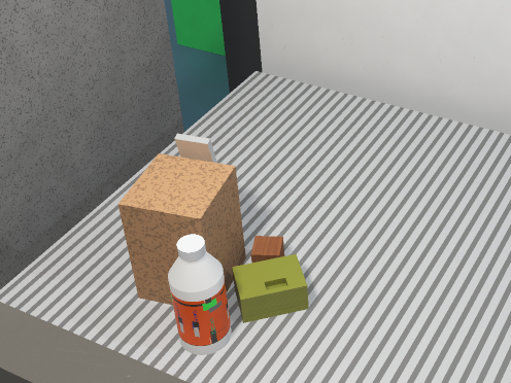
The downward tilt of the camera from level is 38°.
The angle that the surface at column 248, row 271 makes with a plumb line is 90°.
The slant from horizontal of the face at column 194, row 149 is 77°.
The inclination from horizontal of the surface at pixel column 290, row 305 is 90°.
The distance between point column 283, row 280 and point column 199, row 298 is 13 cm.
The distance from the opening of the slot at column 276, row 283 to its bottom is 1 cm.
